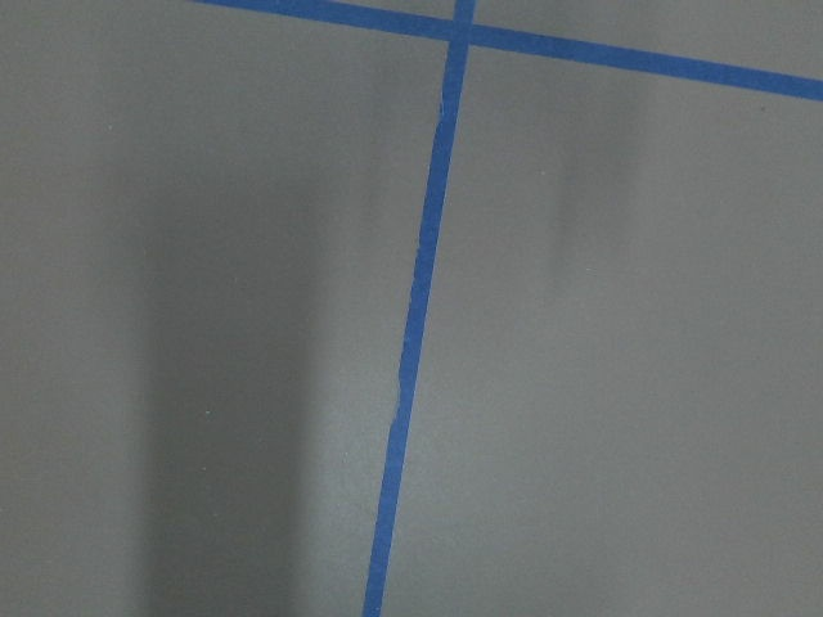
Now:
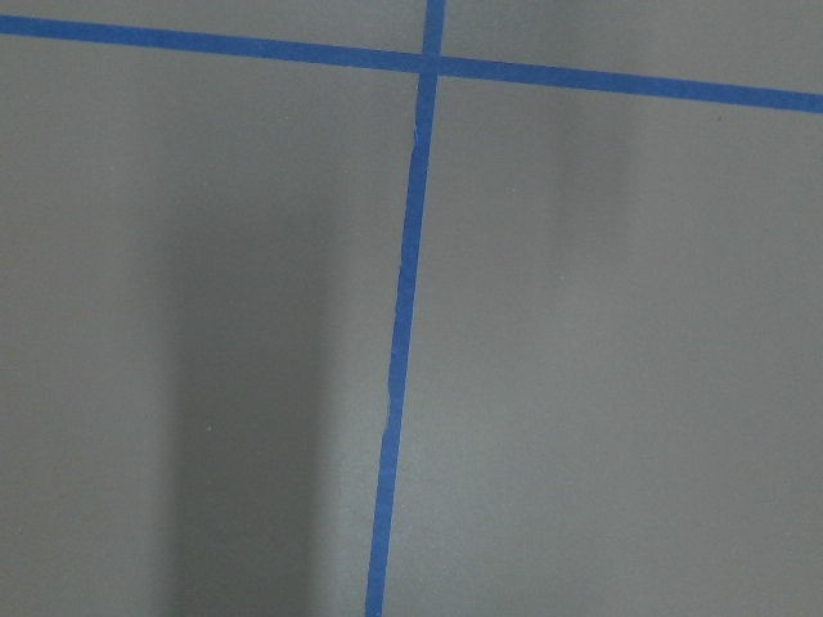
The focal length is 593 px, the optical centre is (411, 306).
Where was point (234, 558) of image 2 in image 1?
[229, 548]
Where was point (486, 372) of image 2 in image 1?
[502, 364]
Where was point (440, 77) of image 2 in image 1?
[471, 47]
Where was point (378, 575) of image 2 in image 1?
[379, 569]
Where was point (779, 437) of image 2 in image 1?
[796, 442]
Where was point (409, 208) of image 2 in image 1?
[430, 188]
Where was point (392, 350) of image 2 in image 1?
[405, 338]
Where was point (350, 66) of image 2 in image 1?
[374, 29]
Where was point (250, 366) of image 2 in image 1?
[252, 349]
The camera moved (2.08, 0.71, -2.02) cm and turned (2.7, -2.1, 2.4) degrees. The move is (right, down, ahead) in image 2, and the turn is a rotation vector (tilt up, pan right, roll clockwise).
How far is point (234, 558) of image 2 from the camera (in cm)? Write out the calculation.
Same point in image 1: (229, 548)
Lens distortion: small
With the camera's turn undone = (229, 548) rotated by (-2.7, 2.1, -2.4) degrees = (260, 586)
Disparity in y = 586 - 558 = 28 px
Pixels from centre = 586 - 306 = 280 px
Depth = (focal length × move down - pixels from centre × move ahead) / disparity = (593 × 0.71 - 280 × (-2.02)) / 28 = (421.03 - (-565.6)) / 28 = 986.63 / 28 = 35.2 cm
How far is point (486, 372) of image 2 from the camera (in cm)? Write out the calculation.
Same point in image 1: (502, 364)
Lens distortion: small
With the camera's turn undone = (502, 364) rotated by (-2.7, 2.1, -2.4) degrees = (528, 388)
Disparity in x = 528 - 486 = 42 px
Pixels from centre = 528 - 411 = 117 px
Depth = (focal length × move right - pixels from centre × move ahead) / disparity = (593 × 2.08 - 117 × (-2.02)) / 42 = (1233.44 - (-236.34)) / 42 = 1469.78 / 42 = 35.0 cm
